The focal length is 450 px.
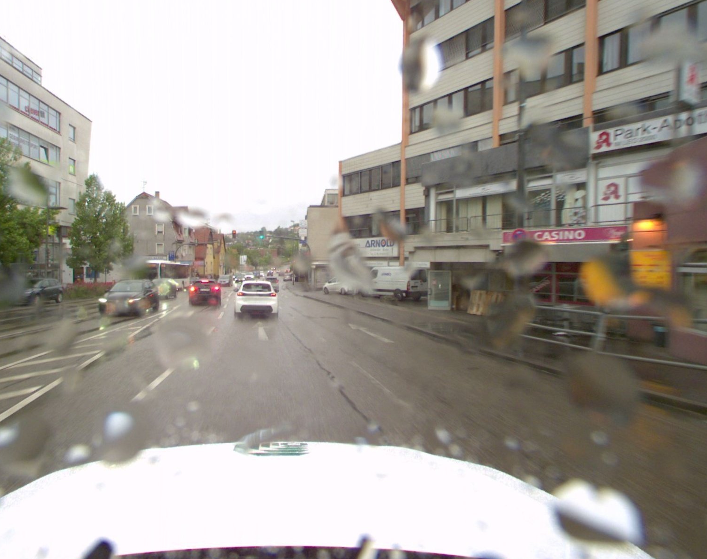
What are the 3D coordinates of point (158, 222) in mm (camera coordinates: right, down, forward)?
(-28841, -8359, 62774)

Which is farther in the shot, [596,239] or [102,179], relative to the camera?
[102,179]

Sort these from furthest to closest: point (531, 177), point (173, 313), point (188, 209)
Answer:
point (188, 209) > point (531, 177) > point (173, 313)

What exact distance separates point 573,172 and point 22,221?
3116 cm

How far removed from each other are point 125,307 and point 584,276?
18570 millimetres

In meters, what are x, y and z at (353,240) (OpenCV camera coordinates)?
(-0.29, -3.30, 39.19)

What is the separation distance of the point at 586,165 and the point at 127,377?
19.8 metres

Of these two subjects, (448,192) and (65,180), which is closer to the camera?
(448,192)

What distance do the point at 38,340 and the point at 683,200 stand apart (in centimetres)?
1374

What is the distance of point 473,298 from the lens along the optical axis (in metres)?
24.5

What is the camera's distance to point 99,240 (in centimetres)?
4103

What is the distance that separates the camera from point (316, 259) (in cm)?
6098

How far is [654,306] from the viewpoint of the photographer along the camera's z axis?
448 inches

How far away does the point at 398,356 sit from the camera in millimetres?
9243

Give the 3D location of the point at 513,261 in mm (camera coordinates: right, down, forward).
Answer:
(6313, -778, 20438)

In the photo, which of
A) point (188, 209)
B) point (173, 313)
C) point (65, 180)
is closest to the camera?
point (173, 313)

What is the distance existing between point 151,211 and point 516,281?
2155 inches

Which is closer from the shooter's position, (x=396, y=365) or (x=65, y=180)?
(x=396, y=365)

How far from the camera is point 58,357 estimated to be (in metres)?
7.59

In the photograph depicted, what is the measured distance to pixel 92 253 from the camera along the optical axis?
4105 centimetres

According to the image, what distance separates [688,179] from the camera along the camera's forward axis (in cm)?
898

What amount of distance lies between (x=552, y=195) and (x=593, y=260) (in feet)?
14.1

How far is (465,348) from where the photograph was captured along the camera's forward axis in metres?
11.0
